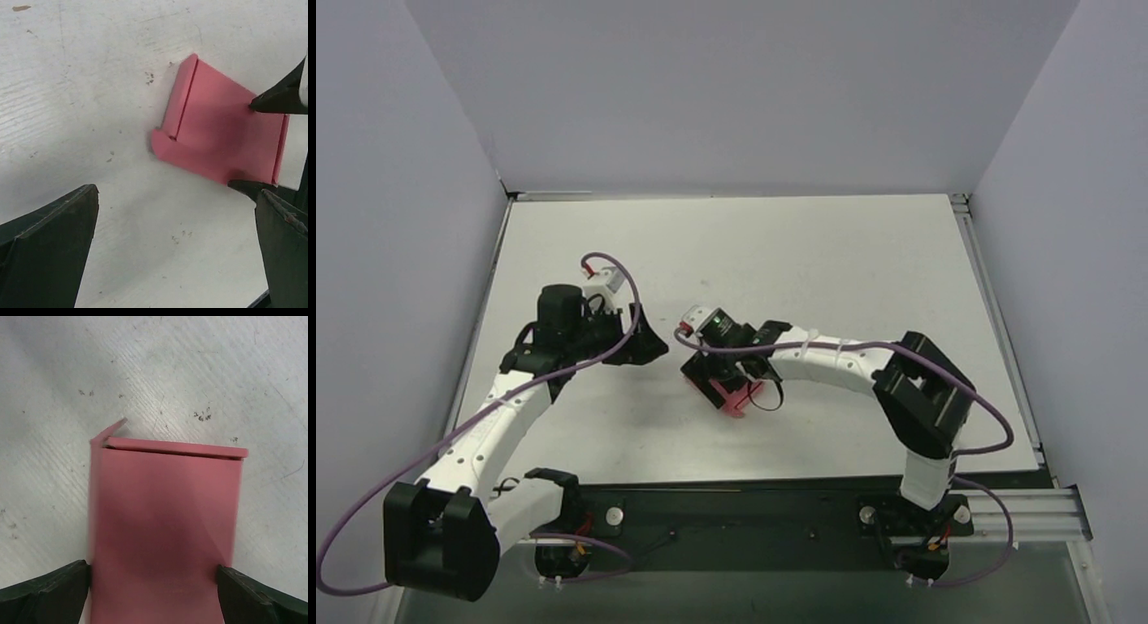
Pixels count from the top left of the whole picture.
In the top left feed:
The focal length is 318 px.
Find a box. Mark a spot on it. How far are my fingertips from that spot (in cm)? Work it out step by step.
Where the fingertips would meet: at (175, 195), depth ≈ 14.9 cm
Box: at (216, 127), depth ≈ 29.5 cm
Ahead = object depth - fingertip depth = 29.5 - 14.9 = 14.6 cm
Right of the fingertips ≈ 3.3 cm
Down from the fingertips ≈ -4.6 cm
Total distance = √(ahead² + right² + down²) = √(14.6² + 3.3² + (-4.6)²) = 15.7 cm
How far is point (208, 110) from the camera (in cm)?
29.0
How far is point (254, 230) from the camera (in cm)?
35.1
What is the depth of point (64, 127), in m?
0.250
